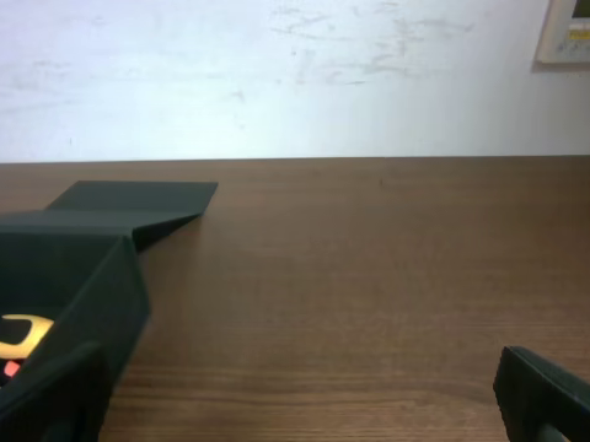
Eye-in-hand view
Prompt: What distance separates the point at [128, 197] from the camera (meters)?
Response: 0.526

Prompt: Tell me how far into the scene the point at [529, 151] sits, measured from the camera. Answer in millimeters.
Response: 611

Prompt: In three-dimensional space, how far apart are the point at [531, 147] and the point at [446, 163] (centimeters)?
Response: 14.0

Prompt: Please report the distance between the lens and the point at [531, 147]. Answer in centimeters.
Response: 60.7

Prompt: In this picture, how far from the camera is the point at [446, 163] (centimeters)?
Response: 59.8

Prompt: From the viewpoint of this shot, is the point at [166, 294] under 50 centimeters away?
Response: Yes.

